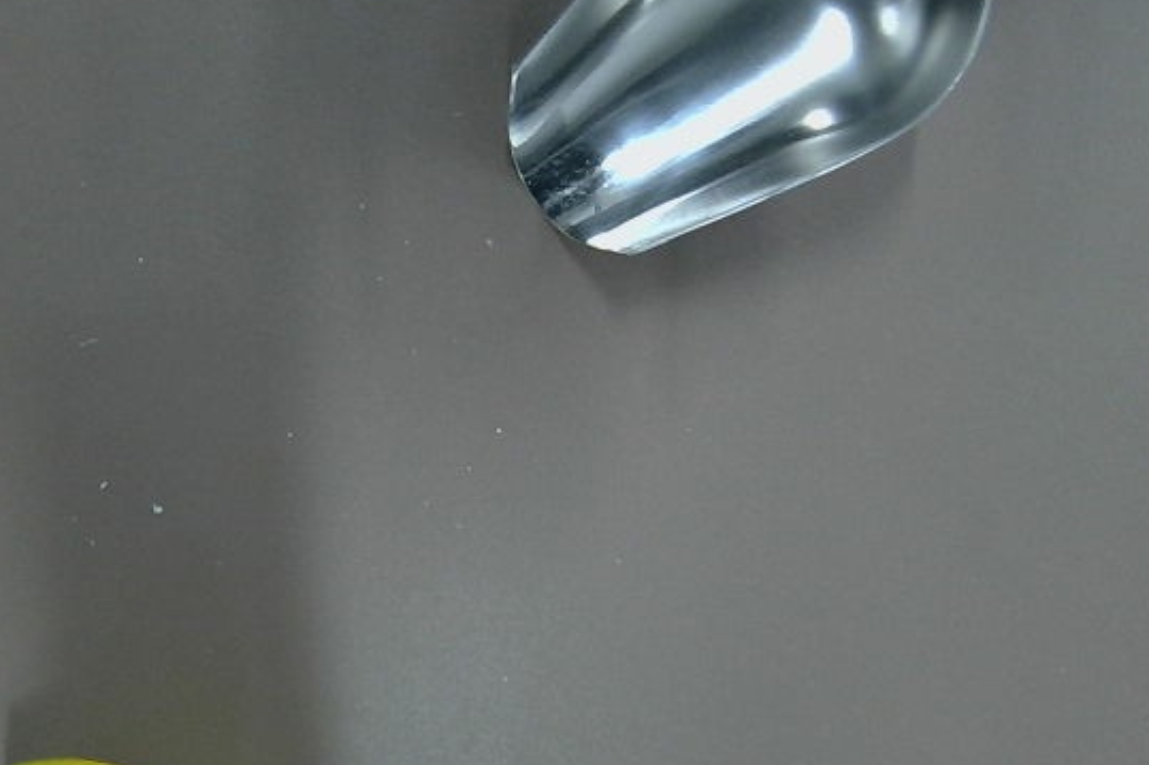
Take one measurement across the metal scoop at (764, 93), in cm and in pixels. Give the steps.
Real span ≈ 12.9 cm
Edges: (512, 93), (945, 93)
Span in the image = 945 − 512 = 433 px
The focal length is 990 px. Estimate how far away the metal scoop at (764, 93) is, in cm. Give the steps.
Distance from the camera = focal length × real span ÷ span in the image = 990 × 12.9 ÷ 433 = 29.5 cm
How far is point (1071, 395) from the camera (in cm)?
33.9
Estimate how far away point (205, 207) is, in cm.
32.4
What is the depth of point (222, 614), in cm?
33.8
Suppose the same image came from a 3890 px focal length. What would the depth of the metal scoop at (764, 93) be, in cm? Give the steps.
Distance from the camera = focal length × real span ÷ span in the image = 3890 × 12.9 ÷ 433 = 115.9 cm
